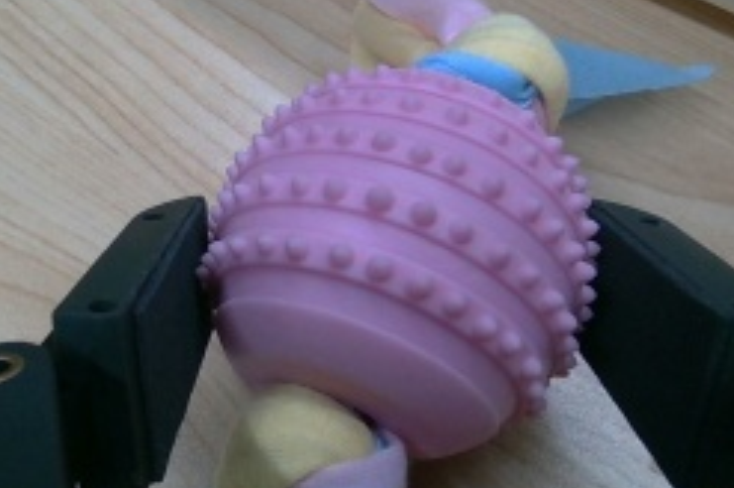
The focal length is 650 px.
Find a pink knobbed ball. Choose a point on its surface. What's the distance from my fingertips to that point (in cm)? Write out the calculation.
Where the fingertips would meet: at (391, 272), depth: about 11.2 cm
Pink knobbed ball: at (396, 263), depth: about 7.1 cm
Ahead = object depth - fingertip depth = 7.1 - 11.2 = -4.1 cm
Right of the fingertips: about -0.3 cm
Down from the fingertips: about -0.4 cm
Total distance = sqrt(ahead^2 + right^2 + down^2) = sqrt((-4.1)^2 + (-0.3)^2 + (-0.4)^2) = 4.1 cm
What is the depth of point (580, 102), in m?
0.140
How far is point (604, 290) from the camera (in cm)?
9.2
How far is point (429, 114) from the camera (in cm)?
7.8
